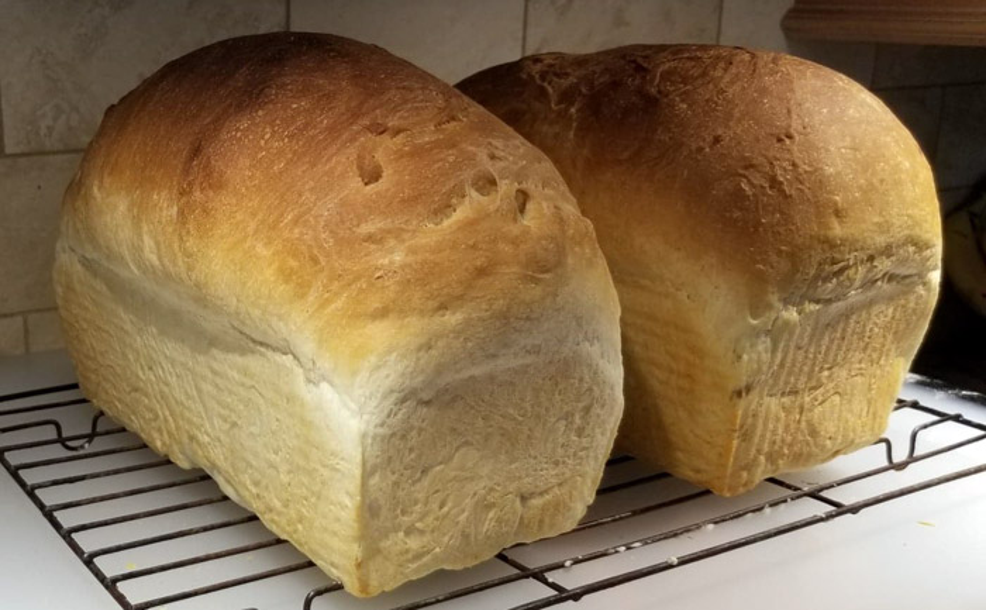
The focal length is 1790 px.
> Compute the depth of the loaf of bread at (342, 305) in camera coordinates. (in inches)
22.7
